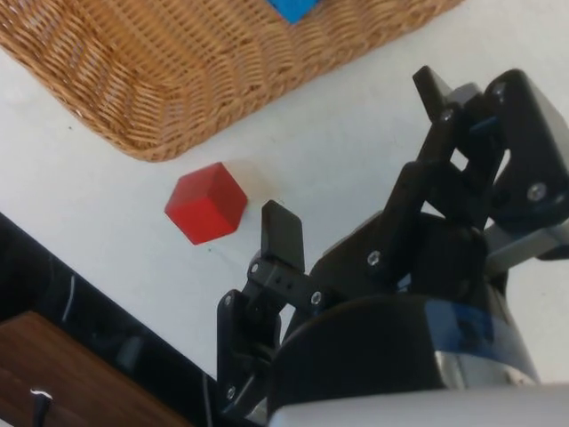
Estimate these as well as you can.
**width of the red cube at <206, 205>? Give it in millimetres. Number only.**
68

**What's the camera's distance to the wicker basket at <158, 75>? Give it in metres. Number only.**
0.427

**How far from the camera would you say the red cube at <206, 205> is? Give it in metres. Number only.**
0.466

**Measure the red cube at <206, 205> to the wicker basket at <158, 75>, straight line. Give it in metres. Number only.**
0.112

